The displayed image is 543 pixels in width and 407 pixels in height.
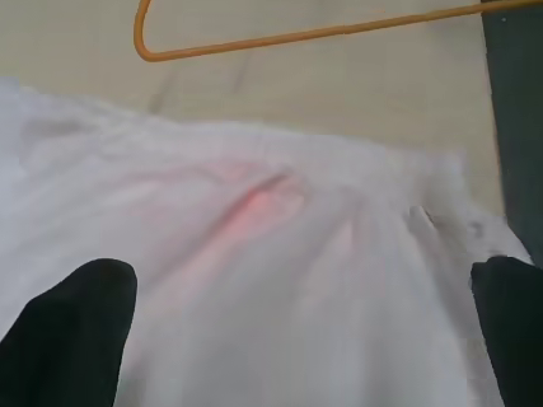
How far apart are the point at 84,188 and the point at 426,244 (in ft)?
0.469

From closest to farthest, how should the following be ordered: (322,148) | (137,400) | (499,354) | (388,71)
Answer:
(499,354)
(137,400)
(322,148)
(388,71)

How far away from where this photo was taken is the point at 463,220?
0.197 m

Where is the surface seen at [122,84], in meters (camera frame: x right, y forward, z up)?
(-0.091, 0.311, 0.073)

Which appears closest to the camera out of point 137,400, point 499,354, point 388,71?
point 499,354

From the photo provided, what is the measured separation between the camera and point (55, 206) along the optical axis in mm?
208

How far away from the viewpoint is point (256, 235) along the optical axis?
0.194m

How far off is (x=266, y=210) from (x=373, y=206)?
0.043 m

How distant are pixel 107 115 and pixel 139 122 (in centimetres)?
2.0

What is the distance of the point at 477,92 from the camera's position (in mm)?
292

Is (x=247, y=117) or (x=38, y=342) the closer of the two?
(x=38, y=342)

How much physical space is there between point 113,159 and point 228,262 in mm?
84

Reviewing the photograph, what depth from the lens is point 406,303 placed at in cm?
17.2

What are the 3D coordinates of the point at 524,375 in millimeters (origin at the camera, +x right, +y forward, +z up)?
(42, 81, -28)

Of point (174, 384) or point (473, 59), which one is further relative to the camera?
point (473, 59)

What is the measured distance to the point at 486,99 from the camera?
11.22 inches

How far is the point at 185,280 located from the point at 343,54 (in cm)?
21.0

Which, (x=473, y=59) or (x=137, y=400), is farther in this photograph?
(x=473, y=59)

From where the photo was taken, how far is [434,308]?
6.72 inches

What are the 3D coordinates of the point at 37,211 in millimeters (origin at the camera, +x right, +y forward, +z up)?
(-97, 207, -4)

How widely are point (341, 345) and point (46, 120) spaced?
0.184 metres

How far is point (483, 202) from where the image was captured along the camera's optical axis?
21.7 centimetres

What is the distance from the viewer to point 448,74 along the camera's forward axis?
1.006 ft
